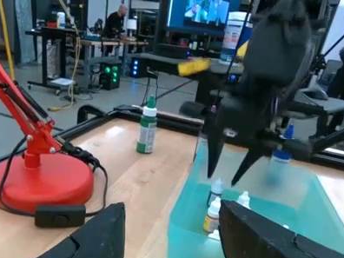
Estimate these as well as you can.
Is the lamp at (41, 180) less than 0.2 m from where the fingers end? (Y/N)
N

